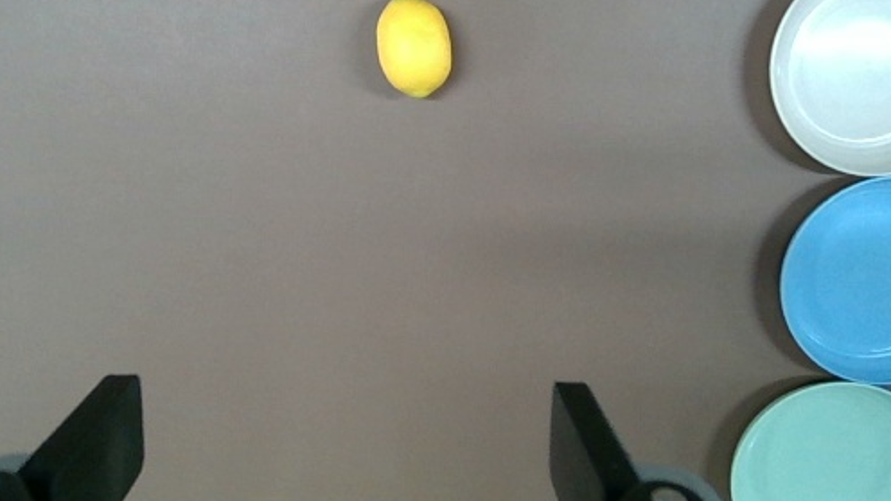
the lemon distance (gripper tips) (millimeters)	445
